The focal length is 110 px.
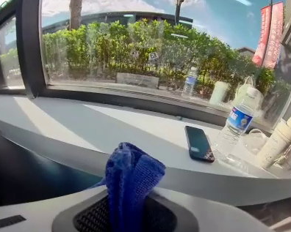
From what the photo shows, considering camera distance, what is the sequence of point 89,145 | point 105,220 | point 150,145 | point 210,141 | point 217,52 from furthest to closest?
point 217,52 > point 210,141 > point 150,145 > point 89,145 > point 105,220

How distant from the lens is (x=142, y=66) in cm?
52.9

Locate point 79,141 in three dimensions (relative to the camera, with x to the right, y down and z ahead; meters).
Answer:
(-0.190, 0.072, 0.282)

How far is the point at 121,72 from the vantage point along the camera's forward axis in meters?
0.544

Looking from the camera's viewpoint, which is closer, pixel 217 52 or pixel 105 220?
pixel 105 220

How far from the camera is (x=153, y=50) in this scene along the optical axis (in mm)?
490

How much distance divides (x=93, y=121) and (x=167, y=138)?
0.273m

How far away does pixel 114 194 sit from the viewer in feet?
0.221

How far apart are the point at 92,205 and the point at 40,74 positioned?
831 millimetres

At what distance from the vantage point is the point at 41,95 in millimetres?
517

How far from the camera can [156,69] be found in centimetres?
53.3

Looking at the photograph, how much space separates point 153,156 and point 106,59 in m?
0.503

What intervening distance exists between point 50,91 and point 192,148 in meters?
0.763

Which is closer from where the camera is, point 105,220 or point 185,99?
point 105,220

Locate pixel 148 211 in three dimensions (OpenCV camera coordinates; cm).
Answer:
(0.5, 7.7, 7.1)

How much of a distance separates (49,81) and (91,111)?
1.519ft

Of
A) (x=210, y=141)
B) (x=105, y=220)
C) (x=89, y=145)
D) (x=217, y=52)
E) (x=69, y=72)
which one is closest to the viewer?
(x=105, y=220)

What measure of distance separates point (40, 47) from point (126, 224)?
0.888 meters

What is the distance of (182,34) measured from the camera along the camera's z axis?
45.0 centimetres

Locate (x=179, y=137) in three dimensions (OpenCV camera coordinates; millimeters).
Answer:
(118, 73, 383)

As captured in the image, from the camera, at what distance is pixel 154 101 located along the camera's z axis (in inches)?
19.95

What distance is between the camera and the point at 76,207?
0.154ft

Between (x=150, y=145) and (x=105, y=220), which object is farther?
(x=150, y=145)
